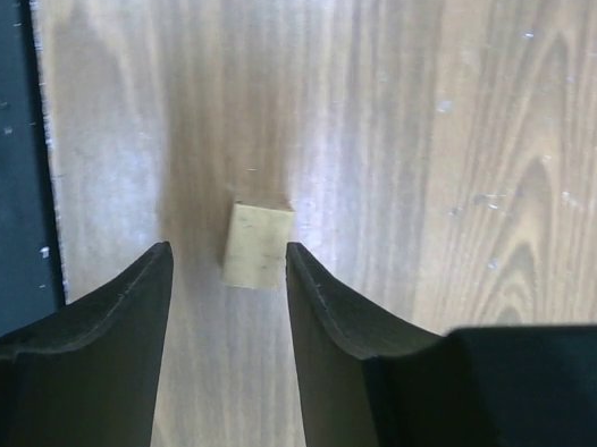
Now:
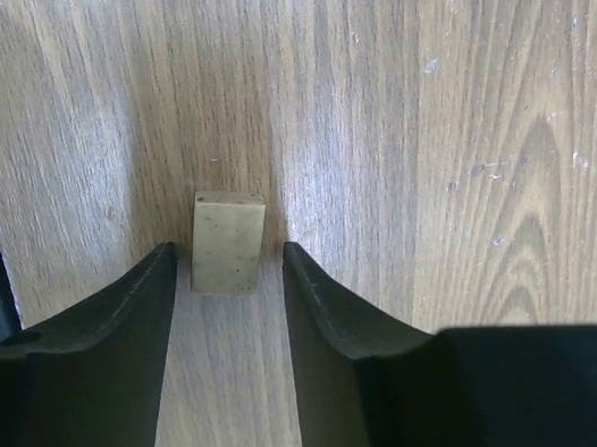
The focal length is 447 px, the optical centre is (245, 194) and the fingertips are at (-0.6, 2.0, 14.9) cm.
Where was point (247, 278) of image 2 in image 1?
[272, 275]
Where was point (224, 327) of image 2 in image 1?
[244, 319]
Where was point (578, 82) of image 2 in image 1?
[571, 131]
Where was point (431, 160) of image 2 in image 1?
[439, 187]
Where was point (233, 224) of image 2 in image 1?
[264, 225]
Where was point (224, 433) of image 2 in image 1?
[233, 419]
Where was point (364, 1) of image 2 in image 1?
[392, 48]
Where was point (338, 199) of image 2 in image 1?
[356, 213]
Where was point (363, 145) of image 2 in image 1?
[381, 169]
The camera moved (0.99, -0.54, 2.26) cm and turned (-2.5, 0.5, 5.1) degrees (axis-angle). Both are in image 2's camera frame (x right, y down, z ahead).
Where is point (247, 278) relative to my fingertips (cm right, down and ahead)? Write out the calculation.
In image 1: (272, 275)
Lens distortion: small
Corrected for the turn = (272, 275) rotated by (2.5, -0.5, -5.1) degrees = (274, 252)
Parallax in x = 274 - 247 = 27 px
Pixels from centre = 274 - 245 = 29 px
Depth = (focal length * move right - pixels from centre * move ahead) / parallax = (447 * 0.99 - 29 * 2.26) / 27 = (442.53 - 65.54) / 27 = 376.99 / 27 = 14.0 cm
Right of the camera = (x - centre x) * depth / focal length = (247 - 245) * 14.0 / 447 = 0.1 cm
Down from the camera = (y - centre y) * depth / focal length = (278 - 194) * 14.0 / 447 = 2.6 cm
Offset = (right, down, depth) - fingertips = (0.1, 2.6, 14.0) - (-0.6, 2.0, 14.9) = (0.7, 0.6, -0.9) cm
Would the fingertips close on that exact spot? yes
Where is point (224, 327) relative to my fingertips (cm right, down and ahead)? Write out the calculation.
In image 1: (244, 319)
Lens distortion: small
Corrected for the turn = (244, 319) rotated by (2.5, -0.5, -5.1) degrees = (250, 298)
Parallax in y = 298 - 327 = -29 px
Pixels from centre = 298 - 194 = 104 px
Depth = (focal length * move down - pixels from centre * move ahead) / parallax = (447 * (-0.54) - 104 * 2.26) / (-29) = (-241.38 - 235.04) / (-29) = -476.42 / (-29) = 16.4 cm
Right of the camera = (x - centre x) * depth / focal length = (224 - 245) * 16.4 / 447 = -0.8 cm
Down from the camera = (y - centre y) * depth / focal length = (327 - 194) * 16.4 / 447 = 4.9 cm
Offset = (right, down, depth) - fingertips = (-0.8, 4.9, 16.4) - (-0.6, 2.0, 14.9) = (-0.2, 2.9, 1.5) cm
Would the fingertips close on that exact spot? no
